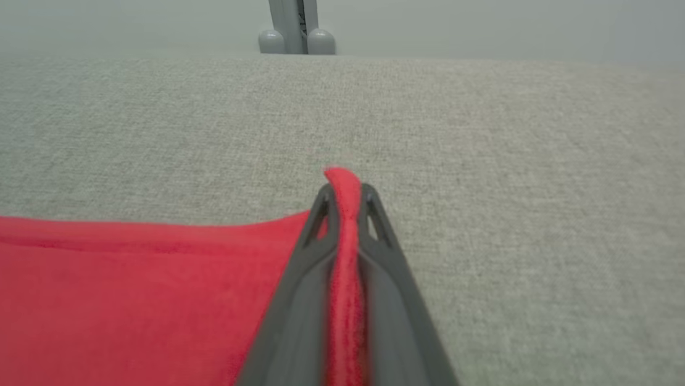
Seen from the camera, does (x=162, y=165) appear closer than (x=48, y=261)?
No

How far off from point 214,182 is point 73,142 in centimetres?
7.8

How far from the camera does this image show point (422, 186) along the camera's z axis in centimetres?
13.7

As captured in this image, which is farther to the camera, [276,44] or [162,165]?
[276,44]

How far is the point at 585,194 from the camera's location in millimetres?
132

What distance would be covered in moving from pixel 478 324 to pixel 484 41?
18.77 inches

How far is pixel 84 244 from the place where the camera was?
0.382ft

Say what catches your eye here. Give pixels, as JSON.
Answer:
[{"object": "red garment", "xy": [70, 308]}]

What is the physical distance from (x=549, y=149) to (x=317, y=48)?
0.42m

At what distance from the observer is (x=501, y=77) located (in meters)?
0.20

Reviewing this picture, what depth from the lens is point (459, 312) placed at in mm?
104

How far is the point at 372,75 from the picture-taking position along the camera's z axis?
20.1 cm

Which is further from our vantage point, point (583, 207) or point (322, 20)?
point (322, 20)

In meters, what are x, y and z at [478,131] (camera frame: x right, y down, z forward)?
(0.062, -0.028, 0.159)

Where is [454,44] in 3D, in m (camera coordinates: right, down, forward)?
(0.157, -0.210, 0.486)

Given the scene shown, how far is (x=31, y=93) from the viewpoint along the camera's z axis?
0.657 feet

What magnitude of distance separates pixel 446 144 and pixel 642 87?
0.443ft

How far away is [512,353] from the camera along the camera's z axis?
9.6 centimetres
